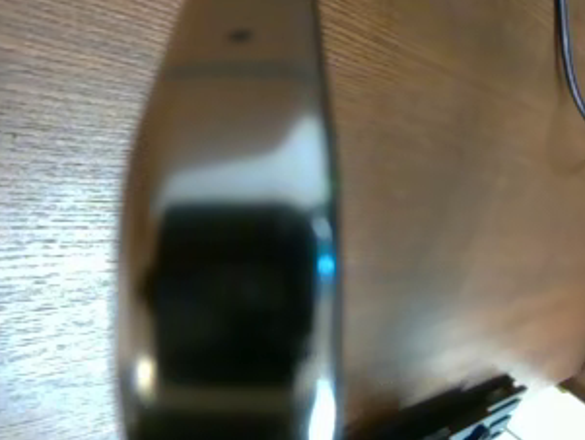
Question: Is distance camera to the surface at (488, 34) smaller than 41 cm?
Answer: yes

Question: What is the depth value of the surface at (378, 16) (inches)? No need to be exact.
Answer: Depth: 10 in.

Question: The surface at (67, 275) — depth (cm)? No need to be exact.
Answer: 20 cm.

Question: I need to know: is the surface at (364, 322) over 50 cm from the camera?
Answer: no

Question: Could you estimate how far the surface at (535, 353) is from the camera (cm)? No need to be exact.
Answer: Roughly 67 cm from the viewpoint.

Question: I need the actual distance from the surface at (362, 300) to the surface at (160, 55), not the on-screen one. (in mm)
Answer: Somewhere around 202 mm.

